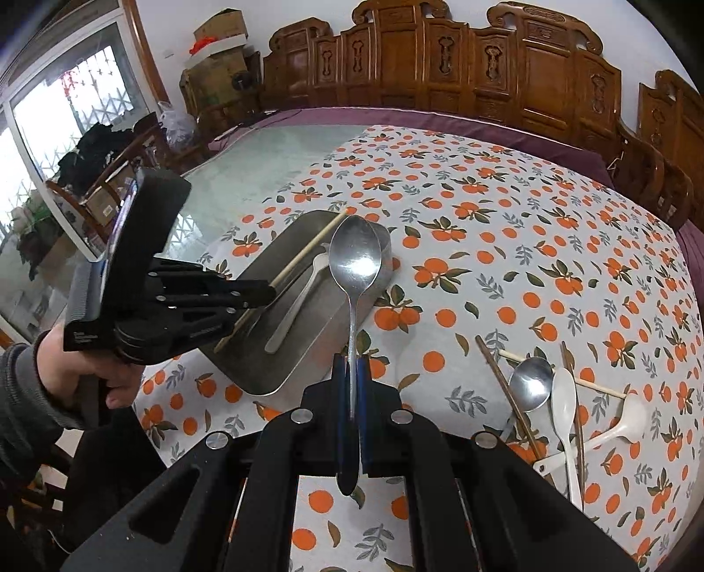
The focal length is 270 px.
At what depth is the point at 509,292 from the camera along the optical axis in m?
0.262

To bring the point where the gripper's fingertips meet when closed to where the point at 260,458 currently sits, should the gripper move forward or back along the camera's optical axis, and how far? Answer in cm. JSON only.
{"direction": "back", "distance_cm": 7.1}

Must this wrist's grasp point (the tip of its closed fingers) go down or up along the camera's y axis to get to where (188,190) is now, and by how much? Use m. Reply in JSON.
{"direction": "up", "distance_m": 0.091}

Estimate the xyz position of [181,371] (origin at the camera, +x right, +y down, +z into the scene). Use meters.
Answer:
(-0.202, 0.090, 0.272)

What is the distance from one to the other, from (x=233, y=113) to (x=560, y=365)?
202.8 cm

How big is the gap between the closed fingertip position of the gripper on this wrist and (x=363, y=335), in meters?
0.137

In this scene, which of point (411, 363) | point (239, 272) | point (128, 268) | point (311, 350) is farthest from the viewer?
point (239, 272)

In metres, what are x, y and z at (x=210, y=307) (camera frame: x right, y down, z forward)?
(-0.096, 0.007, 0.169)

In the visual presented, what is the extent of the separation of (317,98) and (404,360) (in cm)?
168.3

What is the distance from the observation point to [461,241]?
0.318 meters

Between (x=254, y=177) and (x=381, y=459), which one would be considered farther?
(x=254, y=177)

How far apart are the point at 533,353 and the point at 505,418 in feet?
0.237

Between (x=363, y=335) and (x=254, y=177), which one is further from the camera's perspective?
(x=254, y=177)

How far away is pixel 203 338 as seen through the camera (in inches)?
5.96

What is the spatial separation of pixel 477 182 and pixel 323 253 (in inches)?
11.58

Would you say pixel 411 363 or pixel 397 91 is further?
pixel 397 91

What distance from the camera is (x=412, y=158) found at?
18.74 inches

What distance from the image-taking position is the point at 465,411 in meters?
0.202

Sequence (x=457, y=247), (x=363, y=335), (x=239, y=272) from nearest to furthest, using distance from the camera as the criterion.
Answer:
(x=363, y=335) → (x=457, y=247) → (x=239, y=272)

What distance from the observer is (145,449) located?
0.210m

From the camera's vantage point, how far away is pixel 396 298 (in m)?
0.286

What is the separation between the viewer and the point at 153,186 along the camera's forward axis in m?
0.099

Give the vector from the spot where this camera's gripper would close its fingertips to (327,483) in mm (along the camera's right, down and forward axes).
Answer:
(-20, 117, 55)

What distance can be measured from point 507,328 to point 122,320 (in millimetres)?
314

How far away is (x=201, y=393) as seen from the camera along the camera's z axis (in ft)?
0.825

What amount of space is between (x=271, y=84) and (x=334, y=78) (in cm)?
57.7

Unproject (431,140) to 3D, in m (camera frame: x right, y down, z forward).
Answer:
(0.186, -0.360, 0.529)
